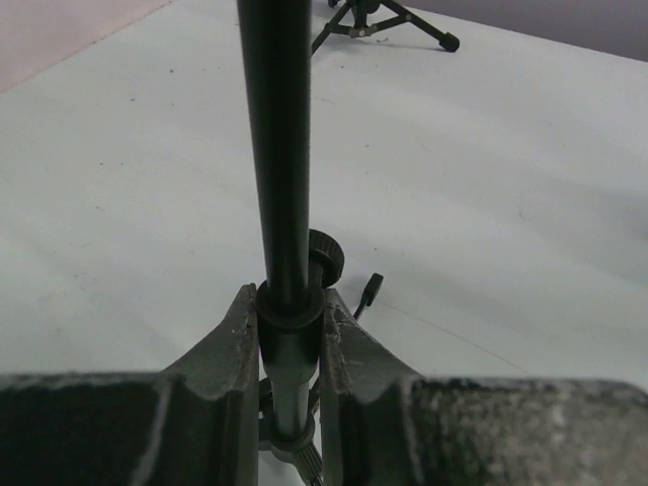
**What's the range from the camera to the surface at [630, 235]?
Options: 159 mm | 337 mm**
337 mm

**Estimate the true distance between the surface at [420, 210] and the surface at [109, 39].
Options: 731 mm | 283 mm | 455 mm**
455 mm

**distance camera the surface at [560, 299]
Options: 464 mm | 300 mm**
300 mm

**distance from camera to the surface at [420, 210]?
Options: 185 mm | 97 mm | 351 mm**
351 mm

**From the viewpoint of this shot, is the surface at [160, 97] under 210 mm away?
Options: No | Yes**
No

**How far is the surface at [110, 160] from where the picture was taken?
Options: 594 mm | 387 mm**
387 mm

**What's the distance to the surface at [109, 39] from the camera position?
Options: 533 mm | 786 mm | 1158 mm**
533 mm

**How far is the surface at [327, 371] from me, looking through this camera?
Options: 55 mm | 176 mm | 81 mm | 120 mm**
81 mm

